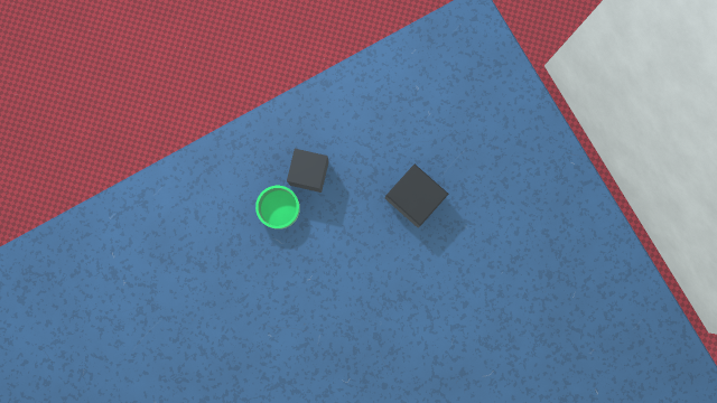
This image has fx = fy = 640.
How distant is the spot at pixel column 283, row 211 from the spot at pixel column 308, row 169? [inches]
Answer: About 2 inches.
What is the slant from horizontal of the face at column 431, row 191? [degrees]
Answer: About 0 degrees.
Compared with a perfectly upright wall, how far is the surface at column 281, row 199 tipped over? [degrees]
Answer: About 90 degrees.
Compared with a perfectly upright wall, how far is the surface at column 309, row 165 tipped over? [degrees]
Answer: About 90 degrees.
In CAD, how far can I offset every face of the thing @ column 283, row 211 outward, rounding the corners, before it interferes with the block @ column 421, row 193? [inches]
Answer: About 3 inches.
